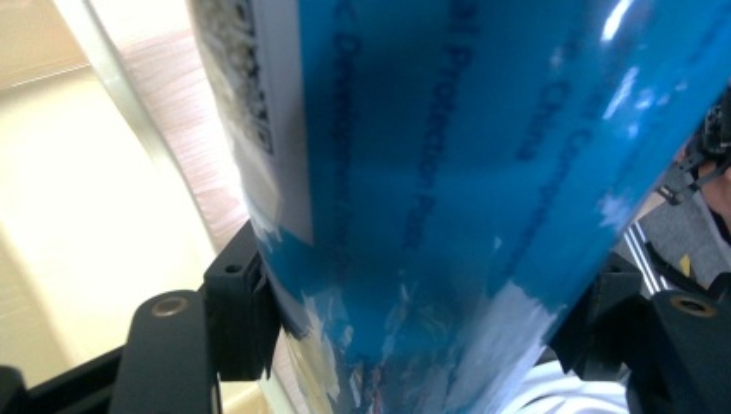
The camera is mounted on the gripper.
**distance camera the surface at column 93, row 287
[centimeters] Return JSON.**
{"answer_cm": 31}

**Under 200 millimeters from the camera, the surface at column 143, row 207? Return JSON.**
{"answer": false}

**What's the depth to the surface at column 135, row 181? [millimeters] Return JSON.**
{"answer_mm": 325}

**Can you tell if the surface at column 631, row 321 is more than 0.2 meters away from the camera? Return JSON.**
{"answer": false}

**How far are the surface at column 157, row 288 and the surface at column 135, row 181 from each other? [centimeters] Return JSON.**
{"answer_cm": 10}

